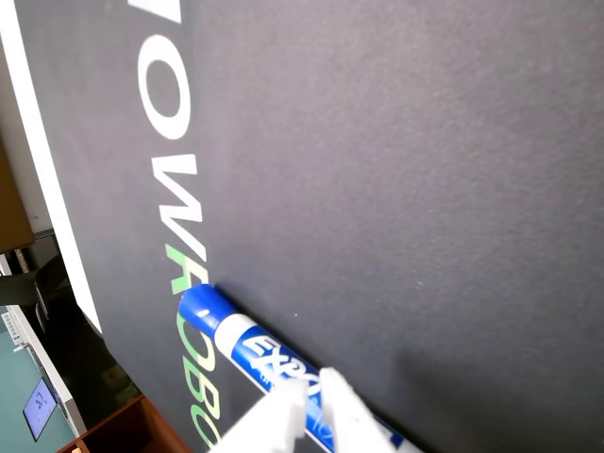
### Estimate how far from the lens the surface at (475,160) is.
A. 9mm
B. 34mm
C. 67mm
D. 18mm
C. 67mm

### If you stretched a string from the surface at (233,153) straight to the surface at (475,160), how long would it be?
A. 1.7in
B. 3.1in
B. 3.1in

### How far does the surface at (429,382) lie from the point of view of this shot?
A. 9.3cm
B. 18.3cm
A. 9.3cm

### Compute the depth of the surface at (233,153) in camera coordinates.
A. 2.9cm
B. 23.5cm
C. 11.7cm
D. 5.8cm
C. 11.7cm

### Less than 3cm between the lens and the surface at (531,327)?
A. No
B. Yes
A. No

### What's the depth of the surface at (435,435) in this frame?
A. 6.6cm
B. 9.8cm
B. 9.8cm

